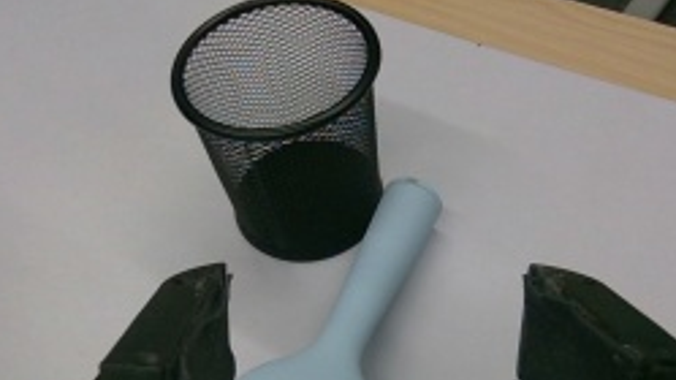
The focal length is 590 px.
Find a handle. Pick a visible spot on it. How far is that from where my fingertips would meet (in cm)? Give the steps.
Where the fingertips would meet: at (373, 315), depth ≈ 11.2 cm
Handle: at (397, 234), depth ≈ 28.4 cm
Forward = object depth - fingertip depth = 28.4 - 11.2 = 17.2 cm
Right of the fingertips ≈ 2.5 cm
Down from the fingertips ≈ -2.6 cm
Distance = sqrt(forward^2 + right^2 + down^2) = sqrt(17.2^2 + 2.5^2 + (-2.6)^2) = 17.6 cm
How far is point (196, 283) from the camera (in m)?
0.093
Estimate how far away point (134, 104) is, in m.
0.394
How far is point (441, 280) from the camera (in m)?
0.294
